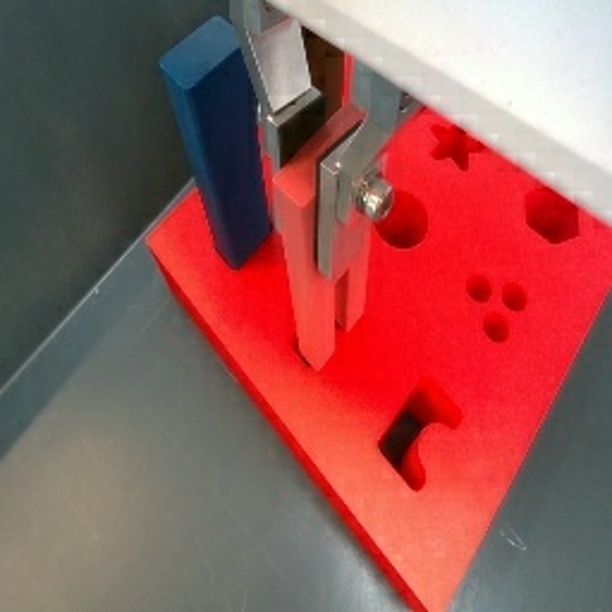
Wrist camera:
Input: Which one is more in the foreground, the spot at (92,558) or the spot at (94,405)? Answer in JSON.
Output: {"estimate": "spot at (92,558)"}
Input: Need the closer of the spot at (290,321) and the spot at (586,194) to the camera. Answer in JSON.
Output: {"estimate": "spot at (586,194)"}
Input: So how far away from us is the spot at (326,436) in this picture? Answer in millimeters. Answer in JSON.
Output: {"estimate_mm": 192}
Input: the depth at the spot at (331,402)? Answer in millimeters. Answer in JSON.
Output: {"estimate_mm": 199}
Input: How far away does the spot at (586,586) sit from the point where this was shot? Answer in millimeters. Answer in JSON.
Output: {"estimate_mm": 206}
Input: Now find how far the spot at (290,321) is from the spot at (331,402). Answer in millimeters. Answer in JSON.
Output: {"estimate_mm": 43}
